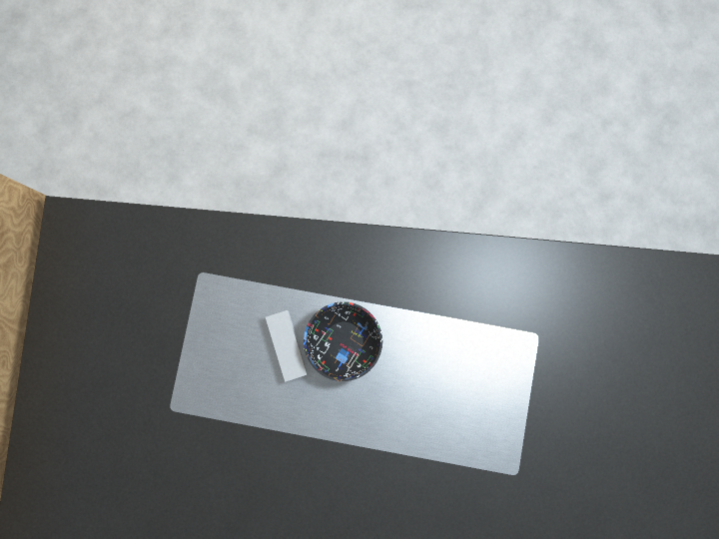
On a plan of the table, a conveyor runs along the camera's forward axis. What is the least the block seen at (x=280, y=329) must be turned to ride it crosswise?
72 degrees
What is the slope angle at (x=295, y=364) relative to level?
0 degrees
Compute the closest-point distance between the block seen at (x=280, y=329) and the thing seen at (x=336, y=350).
16 mm
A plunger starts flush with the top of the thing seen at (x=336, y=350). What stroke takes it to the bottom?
43 mm
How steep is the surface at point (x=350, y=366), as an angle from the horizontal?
49 degrees
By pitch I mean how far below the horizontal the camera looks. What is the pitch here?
84 degrees
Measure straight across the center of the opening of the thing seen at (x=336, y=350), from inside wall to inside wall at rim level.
108 mm
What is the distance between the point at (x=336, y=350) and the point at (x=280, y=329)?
90 mm
